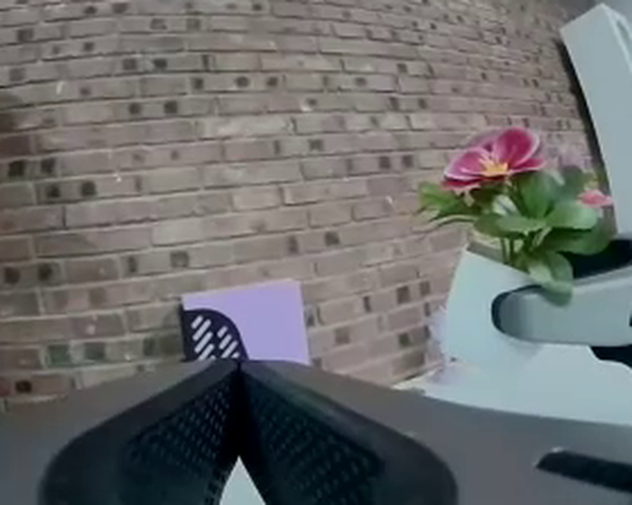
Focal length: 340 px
camera-to-spot at pixel (386, 118) distance: 37.3 in
the spot at pixel (388, 180) depth value: 36.9 in
nearer the camera, the spot at pixel (370, 401) or the spot at pixel (241, 202): the spot at pixel (370, 401)
nearest pick (the spot at pixel (397, 288), the spot at pixel (32, 189)): the spot at pixel (32, 189)
estimated 3D distance, the spot at pixel (388, 180) to the spot at pixel (241, 202): 16.5 in
est. distance the spot at pixel (198, 347) to the spot at pixel (32, 189): 19.5 in
the spot at pixel (198, 347) camera distance: 25.1 in
est. distance the spot at pixel (370, 401) to the spot at pixel (386, 118): 38.4 in
